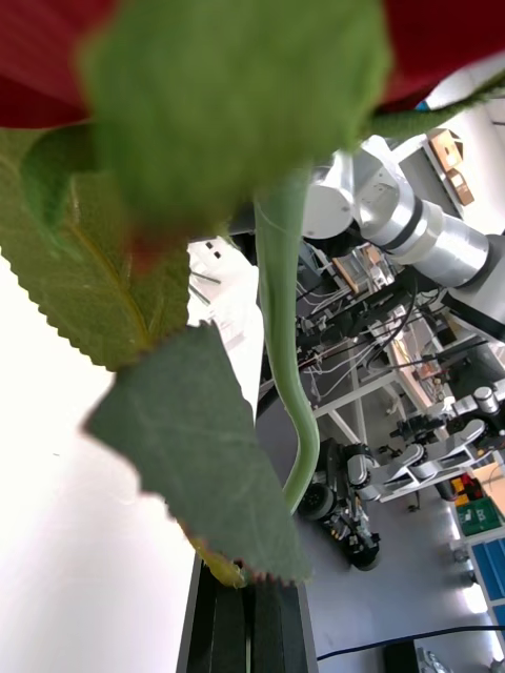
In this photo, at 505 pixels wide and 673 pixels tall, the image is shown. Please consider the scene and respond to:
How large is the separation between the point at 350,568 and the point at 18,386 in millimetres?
2411

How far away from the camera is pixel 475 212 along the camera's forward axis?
3920 mm

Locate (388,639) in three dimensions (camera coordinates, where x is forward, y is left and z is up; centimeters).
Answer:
(225.3, -76.5, -167.8)

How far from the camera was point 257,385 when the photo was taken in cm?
84.8

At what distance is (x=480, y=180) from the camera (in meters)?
3.832

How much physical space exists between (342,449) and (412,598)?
4.102 feet

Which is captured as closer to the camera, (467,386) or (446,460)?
(446,460)

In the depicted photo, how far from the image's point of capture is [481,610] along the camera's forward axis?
154.29 inches

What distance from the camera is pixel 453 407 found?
2.089 metres

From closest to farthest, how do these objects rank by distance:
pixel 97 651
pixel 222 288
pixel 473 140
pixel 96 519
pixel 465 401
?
pixel 97 651 → pixel 96 519 → pixel 222 288 → pixel 465 401 → pixel 473 140

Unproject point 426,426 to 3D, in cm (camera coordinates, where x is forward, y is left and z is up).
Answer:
(208.2, -89.4, -45.5)

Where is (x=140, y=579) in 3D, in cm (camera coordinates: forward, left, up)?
(41.8, 11.2, -24.9)

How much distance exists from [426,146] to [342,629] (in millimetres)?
3984

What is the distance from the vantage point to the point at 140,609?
0.401 m

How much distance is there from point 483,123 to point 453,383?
253.1cm

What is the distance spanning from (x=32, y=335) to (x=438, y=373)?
298.1 cm

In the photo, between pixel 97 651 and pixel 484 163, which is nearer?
pixel 97 651

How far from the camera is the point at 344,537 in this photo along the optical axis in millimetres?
2249

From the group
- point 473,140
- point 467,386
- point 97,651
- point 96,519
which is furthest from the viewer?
point 473,140

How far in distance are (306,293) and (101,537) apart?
3648 millimetres

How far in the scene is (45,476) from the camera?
391 millimetres

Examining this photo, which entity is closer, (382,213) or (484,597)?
(382,213)

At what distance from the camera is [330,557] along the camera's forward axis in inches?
86.18
